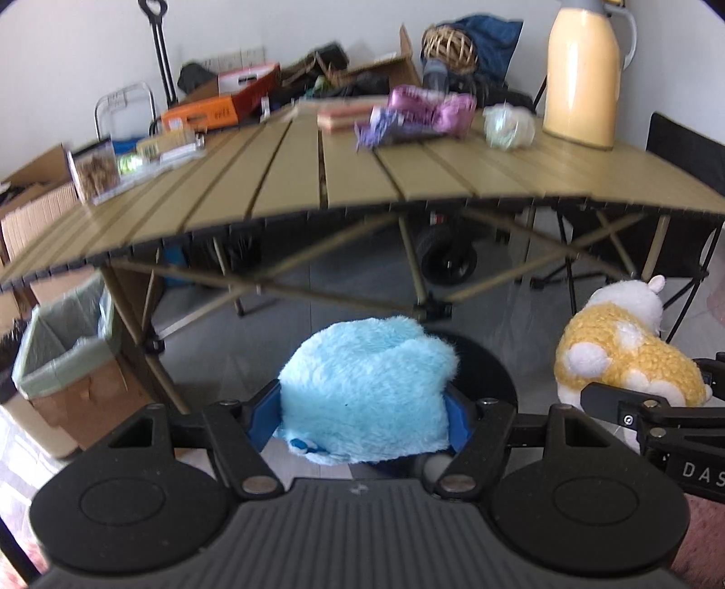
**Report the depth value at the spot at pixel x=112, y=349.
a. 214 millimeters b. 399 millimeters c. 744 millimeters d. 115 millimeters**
b

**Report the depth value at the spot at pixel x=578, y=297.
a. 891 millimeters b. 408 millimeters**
a

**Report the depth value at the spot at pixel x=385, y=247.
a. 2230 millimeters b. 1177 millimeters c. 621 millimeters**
b

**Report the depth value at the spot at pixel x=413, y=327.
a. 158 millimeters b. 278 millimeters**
a

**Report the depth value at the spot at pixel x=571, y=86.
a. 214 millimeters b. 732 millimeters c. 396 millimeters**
c

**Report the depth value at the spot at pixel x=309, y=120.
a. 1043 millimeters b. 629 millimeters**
b

